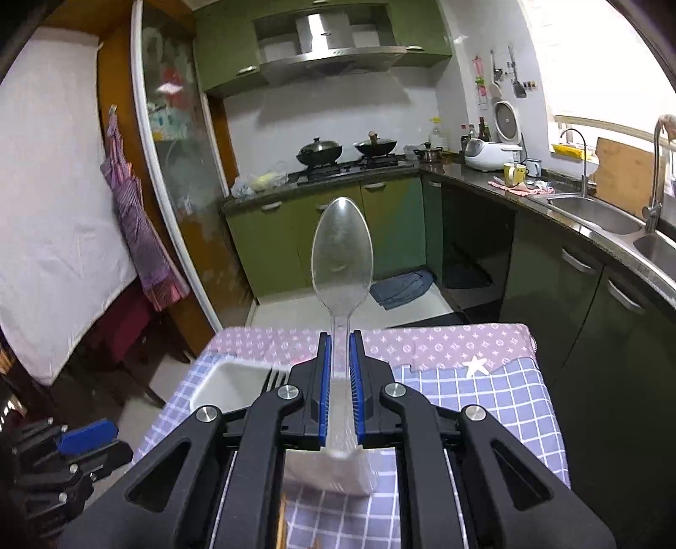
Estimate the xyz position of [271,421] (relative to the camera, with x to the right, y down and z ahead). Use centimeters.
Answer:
(-1.8, 4.1, 6.4)

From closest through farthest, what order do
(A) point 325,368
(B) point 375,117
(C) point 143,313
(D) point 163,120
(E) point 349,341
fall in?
(A) point 325,368 → (E) point 349,341 → (D) point 163,120 → (C) point 143,313 → (B) point 375,117

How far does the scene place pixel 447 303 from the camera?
5.173 ft

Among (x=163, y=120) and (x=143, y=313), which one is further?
(x=143, y=313)

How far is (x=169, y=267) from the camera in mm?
1065

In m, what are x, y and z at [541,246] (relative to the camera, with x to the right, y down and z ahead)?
(0.637, -0.098, 0.615)

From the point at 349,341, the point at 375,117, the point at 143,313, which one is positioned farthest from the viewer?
the point at 375,117

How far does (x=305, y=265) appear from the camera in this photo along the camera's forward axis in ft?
5.840

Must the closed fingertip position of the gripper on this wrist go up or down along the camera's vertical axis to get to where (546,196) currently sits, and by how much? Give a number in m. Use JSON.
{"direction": "up", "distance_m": 0.330}

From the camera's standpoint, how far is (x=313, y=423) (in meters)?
0.067

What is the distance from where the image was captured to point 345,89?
5.410ft

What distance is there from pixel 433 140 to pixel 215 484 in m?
2.240

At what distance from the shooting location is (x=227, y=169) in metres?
1.692

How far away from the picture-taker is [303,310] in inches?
70.73

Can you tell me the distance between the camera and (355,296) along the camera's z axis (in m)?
0.109

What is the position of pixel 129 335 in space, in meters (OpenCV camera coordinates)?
(-1.069, 0.296, 1.015)

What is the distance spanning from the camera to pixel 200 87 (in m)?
1.233

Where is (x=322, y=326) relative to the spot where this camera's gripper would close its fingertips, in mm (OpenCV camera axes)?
(-82, 262, 1482)

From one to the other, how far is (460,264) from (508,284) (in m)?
0.436

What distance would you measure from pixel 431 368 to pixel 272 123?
2.040 metres

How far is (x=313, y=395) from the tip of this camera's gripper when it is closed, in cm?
5.2

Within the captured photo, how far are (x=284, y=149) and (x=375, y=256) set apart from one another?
110.8 cm

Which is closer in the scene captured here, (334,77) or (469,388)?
(469,388)

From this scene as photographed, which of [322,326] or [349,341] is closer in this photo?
[349,341]

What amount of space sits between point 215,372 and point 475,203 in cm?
111.4

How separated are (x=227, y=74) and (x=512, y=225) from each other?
71.95 inches

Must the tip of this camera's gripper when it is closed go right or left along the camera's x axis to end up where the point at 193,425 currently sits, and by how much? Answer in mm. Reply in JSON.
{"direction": "left", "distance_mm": 42}
